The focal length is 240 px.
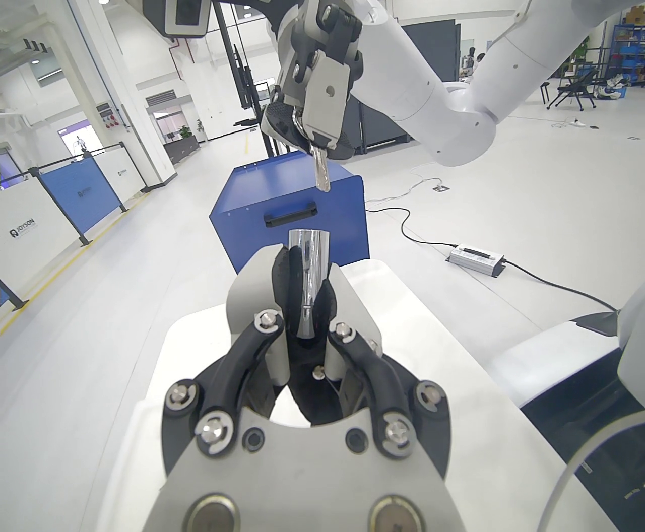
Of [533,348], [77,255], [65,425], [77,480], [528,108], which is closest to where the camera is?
[533,348]

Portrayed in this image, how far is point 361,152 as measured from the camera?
415.5cm

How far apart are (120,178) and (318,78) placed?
6.06 m

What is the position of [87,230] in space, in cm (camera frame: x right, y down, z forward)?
(-370.3, -67.3, 385.8)

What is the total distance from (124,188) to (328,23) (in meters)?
6.03

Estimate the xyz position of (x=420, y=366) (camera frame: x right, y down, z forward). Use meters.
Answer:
(0.189, 0.162, 0.402)

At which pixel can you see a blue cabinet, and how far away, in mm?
[292, 212], 634 mm

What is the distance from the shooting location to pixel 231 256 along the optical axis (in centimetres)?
68.2

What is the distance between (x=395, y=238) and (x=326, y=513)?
1.99 metres

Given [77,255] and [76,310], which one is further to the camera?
[77,255]

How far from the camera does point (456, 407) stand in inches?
13.30

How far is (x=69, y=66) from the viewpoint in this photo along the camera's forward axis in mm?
3648

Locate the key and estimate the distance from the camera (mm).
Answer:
(321, 168), 133 mm

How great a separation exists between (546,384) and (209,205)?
3920mm

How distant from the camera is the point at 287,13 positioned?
0.575 feet

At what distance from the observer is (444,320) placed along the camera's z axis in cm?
117.9

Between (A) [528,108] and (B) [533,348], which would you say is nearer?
(B) [533,348]

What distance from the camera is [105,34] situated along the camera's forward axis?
149.47 inches

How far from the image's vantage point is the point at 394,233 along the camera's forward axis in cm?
195.8
